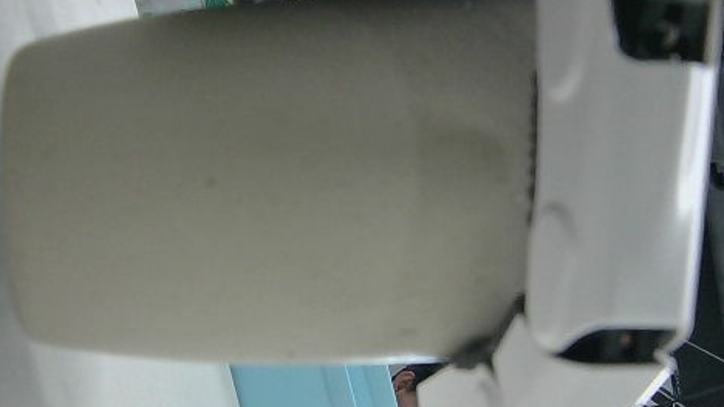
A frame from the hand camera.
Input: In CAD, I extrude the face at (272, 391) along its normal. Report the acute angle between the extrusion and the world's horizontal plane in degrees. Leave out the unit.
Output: 2
